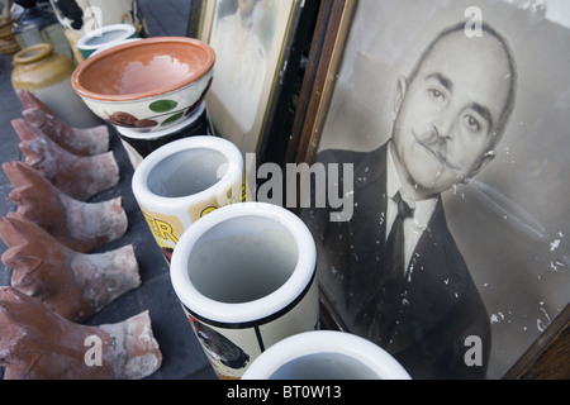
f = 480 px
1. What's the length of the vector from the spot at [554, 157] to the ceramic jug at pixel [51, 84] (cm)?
Roughly 77.0 centimetres in a straight line.
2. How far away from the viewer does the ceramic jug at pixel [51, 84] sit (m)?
Around 0.796 metres.
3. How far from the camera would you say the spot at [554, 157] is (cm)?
26.9 centimetres, roughly.
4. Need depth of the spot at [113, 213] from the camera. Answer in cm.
About 65.5 centimetres.
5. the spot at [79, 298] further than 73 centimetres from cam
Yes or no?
no
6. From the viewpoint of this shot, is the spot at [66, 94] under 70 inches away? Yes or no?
yes
